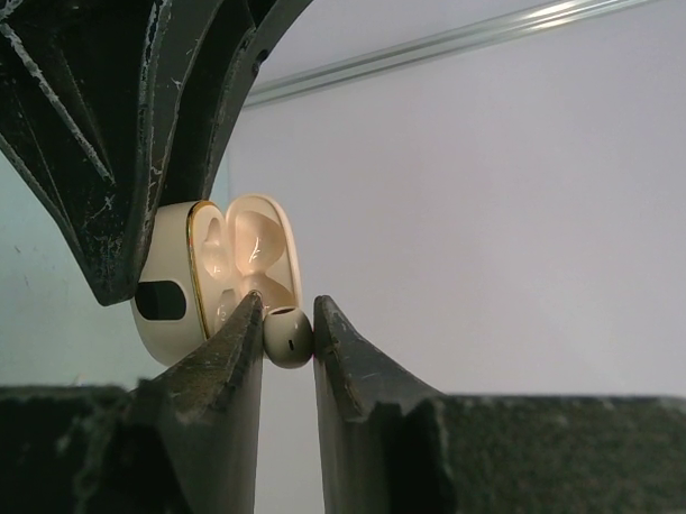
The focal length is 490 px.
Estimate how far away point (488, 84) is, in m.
0.808
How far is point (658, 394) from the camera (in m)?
0.618
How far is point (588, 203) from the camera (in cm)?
70.5
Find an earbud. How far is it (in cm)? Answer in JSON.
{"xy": [286, 328], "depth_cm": 13.2}
